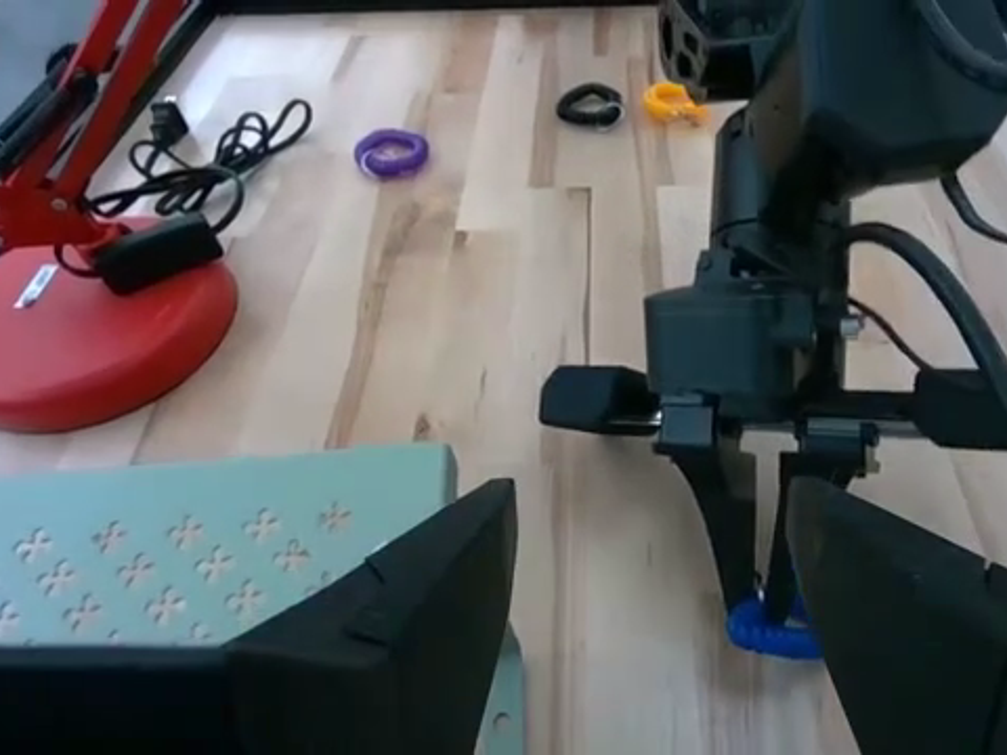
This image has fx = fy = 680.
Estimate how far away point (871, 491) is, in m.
0.315
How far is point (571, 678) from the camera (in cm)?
26.7
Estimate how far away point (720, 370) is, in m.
0.210
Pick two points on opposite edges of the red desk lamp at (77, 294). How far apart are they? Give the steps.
Physical span ≈ 15.8 cm
Edges: (40, 89), (100, 419)
Span in pixels = √((100 - 40)² + (419 - 89)²) = 335 px
